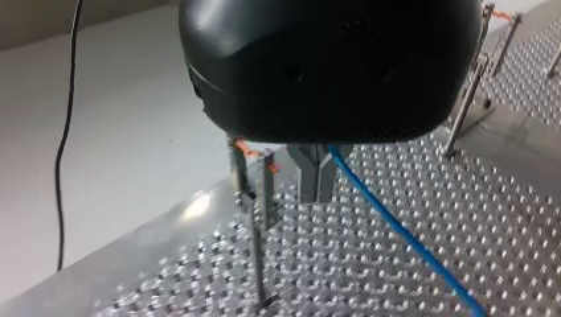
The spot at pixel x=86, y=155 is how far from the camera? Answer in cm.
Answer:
147.3 centimeters
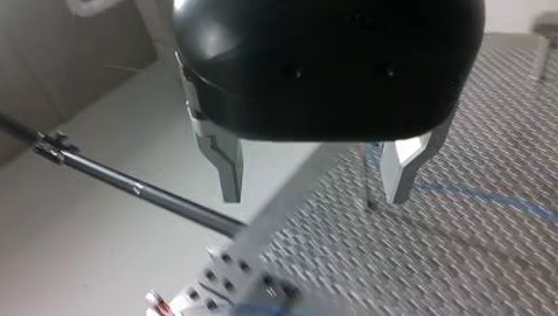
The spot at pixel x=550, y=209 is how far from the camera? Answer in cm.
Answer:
48.0 centimeters
